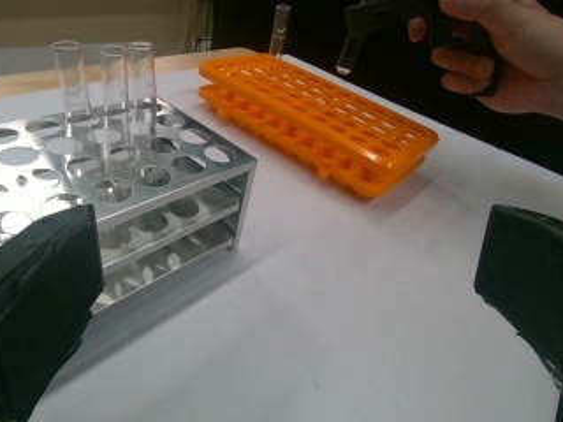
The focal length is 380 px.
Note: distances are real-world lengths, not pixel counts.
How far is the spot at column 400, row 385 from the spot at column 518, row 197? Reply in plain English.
Around 30.9 cm, point to point.
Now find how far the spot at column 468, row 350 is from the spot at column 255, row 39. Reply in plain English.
Straight line: 140.8 cm.
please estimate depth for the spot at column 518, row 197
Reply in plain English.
Approximately 43.6 cm.
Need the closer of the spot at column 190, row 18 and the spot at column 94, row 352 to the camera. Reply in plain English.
The spot at column 94, row 352.
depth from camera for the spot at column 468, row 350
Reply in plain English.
Close to 25.2 cm.
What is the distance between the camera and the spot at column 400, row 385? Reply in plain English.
Roughly 21.9 cm.
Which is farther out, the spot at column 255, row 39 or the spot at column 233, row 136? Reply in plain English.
The spot at column 255, row 39 is farther.
